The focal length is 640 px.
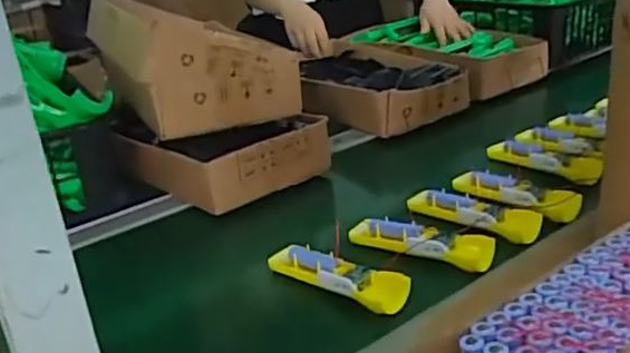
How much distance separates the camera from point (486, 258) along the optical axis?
0.656 meters

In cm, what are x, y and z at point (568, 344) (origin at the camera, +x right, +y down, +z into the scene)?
(18.2, 12.1, 45.6)

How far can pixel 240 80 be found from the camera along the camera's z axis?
0.789 meters

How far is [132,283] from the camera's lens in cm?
73.5

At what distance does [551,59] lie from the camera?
1187mm

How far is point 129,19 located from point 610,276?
60.4 centimetres

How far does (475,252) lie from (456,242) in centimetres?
2.6

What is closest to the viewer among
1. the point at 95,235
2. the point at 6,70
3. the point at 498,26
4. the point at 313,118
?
the point at 6,70

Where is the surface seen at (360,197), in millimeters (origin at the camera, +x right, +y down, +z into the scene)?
(76, 35, 1061)

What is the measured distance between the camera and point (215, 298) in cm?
74.0

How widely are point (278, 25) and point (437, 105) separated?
365mm

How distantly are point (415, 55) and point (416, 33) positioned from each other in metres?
0.091

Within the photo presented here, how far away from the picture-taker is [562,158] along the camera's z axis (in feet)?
2.747

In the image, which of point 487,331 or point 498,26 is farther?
point 498,26

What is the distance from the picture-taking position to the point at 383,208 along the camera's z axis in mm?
1084

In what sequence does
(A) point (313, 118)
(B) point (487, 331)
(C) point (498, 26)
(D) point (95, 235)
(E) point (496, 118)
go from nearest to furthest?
(B) point (487, 331) → (D) point (95, 235) → (A) point (313, 118) → (E) point (496, 118) → (C) point (498, 26)

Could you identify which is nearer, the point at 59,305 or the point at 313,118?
the point at 59,305

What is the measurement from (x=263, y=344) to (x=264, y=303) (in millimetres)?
46

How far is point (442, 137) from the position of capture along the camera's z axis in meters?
1.012

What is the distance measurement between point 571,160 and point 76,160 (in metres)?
0.638

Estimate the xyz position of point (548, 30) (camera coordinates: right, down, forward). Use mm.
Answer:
(412, -259, 1123)

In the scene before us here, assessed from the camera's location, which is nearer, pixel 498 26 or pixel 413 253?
pixel 413 253

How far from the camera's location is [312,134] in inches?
34.38
